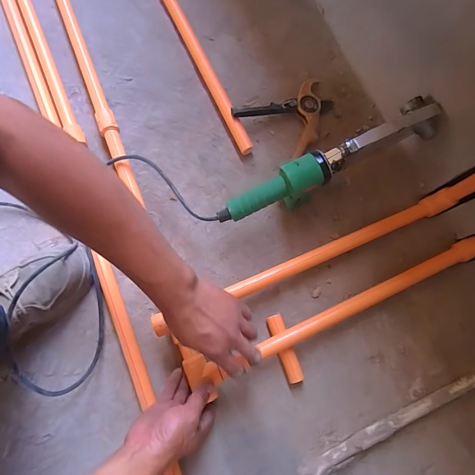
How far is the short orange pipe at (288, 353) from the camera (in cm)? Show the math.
Edges: (271, 315), (298, 383)
Physical size ≈ 12.0 cm
Size in the image = √((298 − 271)² + (383 − 315)²) = 73 px
Focal length ≈ 320 px
Depth = focal length × physical size ÷ size in the image = 320 × 12.0 ÷ 73 = 52.6 cm
